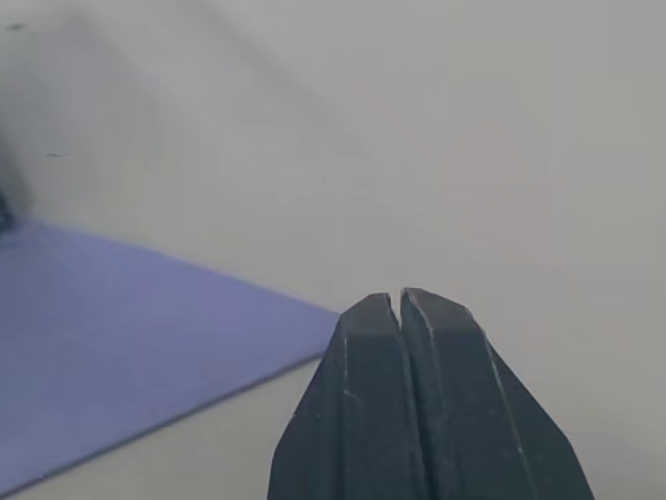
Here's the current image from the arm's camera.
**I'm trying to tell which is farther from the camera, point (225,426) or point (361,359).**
Point (225,426).

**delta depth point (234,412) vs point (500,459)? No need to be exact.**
Roughly 0.04 m.

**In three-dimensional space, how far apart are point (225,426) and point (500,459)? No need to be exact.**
Roughly 0.05 m.

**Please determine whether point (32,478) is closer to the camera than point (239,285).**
Yes.

